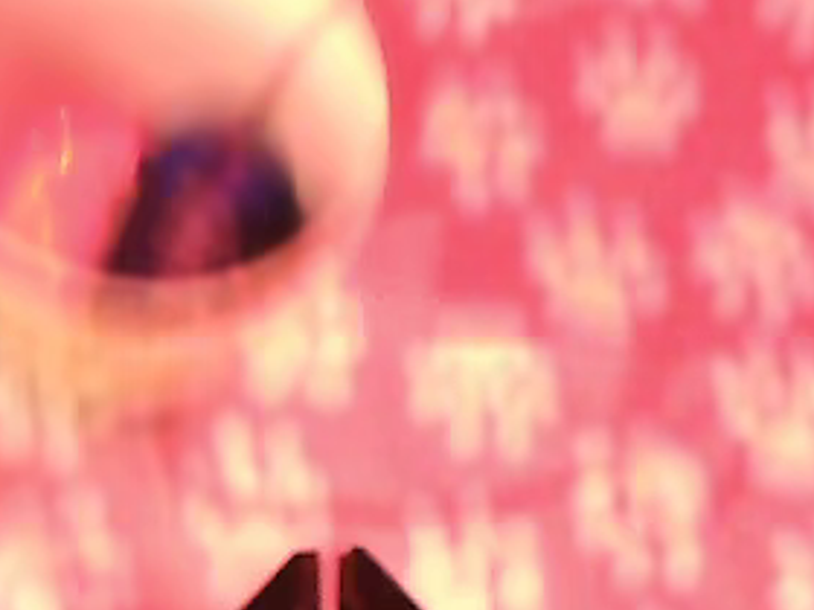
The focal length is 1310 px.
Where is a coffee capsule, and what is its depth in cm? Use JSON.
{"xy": [199, 201], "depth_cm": 26.7}
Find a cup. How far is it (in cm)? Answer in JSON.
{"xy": [138, 164], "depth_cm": 28.4}
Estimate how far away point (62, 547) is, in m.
0.270
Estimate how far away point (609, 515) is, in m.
0.294
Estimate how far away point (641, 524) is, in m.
0.295
